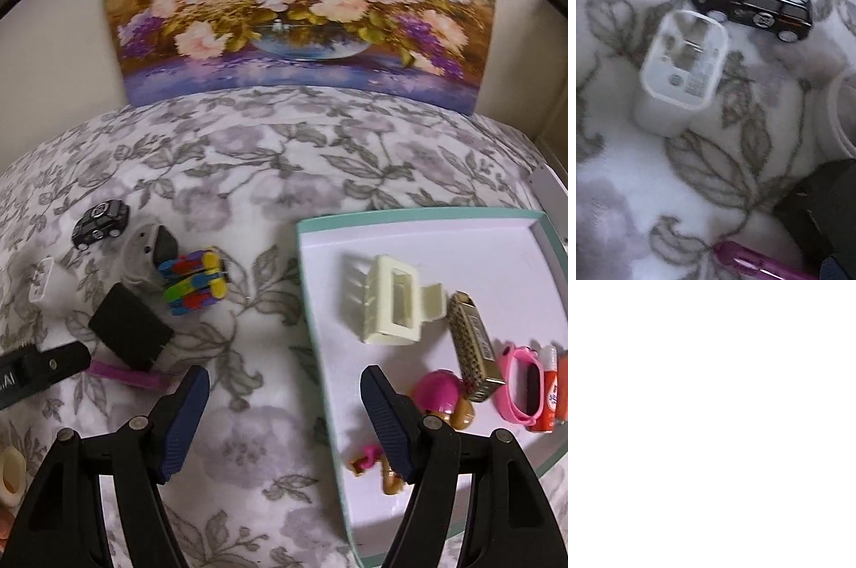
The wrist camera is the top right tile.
Operator: Looking at this photo, would you say the black toy car located at (x=752, y=2) is nearer to the camera than the white plug adapter located at (x=682, y=71)?
a. Yes
b. No
Robot: b
Operator: Depth-wise, the surface at (x=703, y=33) or the surface at (x=713, y=229): which comes first?
a. the surface at (x=703, y=33)
b. the surface at (x=713, y=229)
Robot: a
Operator: How far is the black charger block located at (x=840, y=209) from me, looking through this camera?
a. 3in
b. 1in
c. 5in
d. 10in
Robot: c
Operator: Camera-wise, the surface at (x=677, y=5) or the purple pen located at (x=765, y=269), which is closer?
a. the surface at (x=677, y=5)
b. the purple pen located at (x=765, y=269)
Robot: b
Operator: Could you work out the distance between the purple pen located at (x=765, y=269) and the surface at (x=791, y=118)?
a. 5in
b. 9in
c. 14in
d. 3in
Robot: d
Operator: Which is closer to where the photo was taken from, the surface at (x=833, y=267) or the surface at (x=791, y=118)?
a. the surface at (x=791, y=118)
b. the surface at (x=833, y=267)
Robot: b
Operator: Is the surface at (x=664, y=186) nearer than 10in to the camera or not?
a. No
b. Yes
Robot: b
